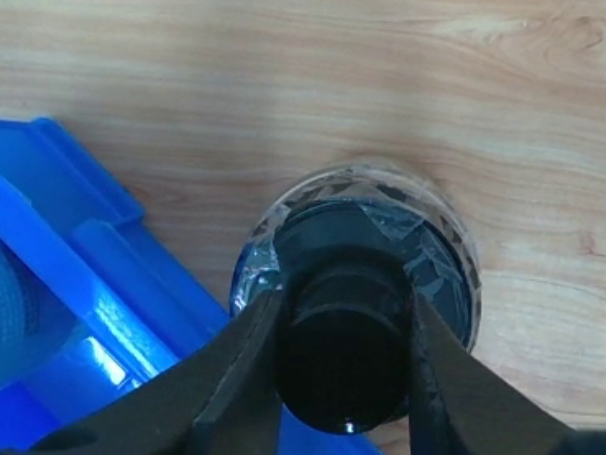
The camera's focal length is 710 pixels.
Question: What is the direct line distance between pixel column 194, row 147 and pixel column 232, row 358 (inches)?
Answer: The distance is about 7.0 inches.

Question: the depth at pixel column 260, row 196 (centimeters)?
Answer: Looks like 27.1 centimeters.

